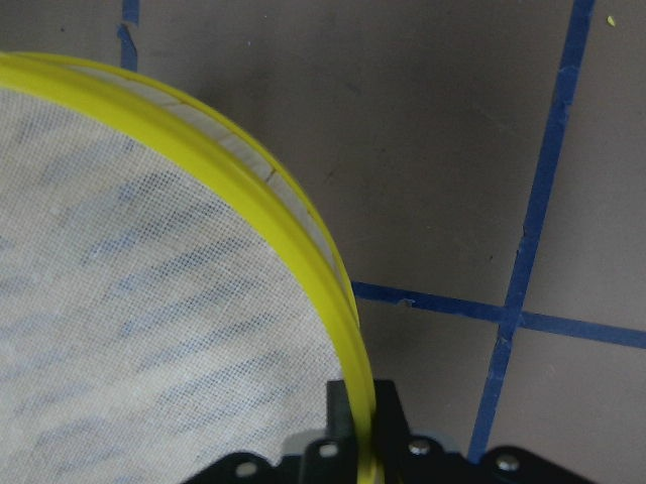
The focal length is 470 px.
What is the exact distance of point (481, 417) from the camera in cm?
28.7

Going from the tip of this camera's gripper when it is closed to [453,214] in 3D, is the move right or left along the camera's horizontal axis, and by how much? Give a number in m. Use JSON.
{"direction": "right", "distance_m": 0.060}

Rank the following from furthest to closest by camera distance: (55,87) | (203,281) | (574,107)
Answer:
(574,107), (203,281), (55,87)

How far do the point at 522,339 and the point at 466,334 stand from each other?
0.031m

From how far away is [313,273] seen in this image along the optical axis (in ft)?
0.427

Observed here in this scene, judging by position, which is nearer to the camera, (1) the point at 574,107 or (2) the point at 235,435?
(2) the point at 235,435

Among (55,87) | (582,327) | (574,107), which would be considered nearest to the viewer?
(55,87)

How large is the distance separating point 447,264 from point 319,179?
0.088 m

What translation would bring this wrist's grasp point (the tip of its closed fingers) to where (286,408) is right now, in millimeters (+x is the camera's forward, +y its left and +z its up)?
(21, 27, -7)

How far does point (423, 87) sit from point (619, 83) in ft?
0.315

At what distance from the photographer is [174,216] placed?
16.3 centimetres

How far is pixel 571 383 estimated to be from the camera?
273 millimetres

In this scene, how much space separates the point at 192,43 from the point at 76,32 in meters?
0.071

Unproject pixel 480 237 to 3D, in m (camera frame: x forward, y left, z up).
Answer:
(0.262, -0.087, 0.003)

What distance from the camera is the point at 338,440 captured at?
0.118 meters

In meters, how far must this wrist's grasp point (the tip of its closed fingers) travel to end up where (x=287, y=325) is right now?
0.039

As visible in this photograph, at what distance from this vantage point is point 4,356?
0.590 feet

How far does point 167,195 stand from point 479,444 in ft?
0.802

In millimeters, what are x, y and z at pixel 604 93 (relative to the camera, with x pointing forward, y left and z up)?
(235, -140, 75)

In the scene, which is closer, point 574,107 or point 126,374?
point 126,374

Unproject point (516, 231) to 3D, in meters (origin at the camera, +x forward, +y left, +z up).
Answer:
(0.258, -0.105, 0.006)

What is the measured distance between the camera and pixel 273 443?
7.33 inches

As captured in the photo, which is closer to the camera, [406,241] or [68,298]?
[68,298]

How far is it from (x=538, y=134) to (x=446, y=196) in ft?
0.183

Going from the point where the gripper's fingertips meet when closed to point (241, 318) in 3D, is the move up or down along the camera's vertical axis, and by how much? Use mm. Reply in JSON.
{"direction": "up", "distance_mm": 29}

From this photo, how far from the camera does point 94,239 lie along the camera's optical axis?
16.9 centimetres

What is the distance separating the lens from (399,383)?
0.951ft
